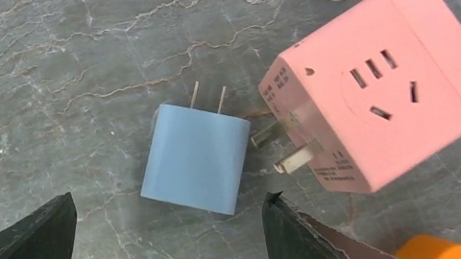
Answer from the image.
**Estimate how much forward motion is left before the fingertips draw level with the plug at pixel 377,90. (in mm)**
The plug at pixel 377,90: 27 millimeters.

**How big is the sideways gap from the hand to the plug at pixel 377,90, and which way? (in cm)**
It comes to 7.2 centimeters right.

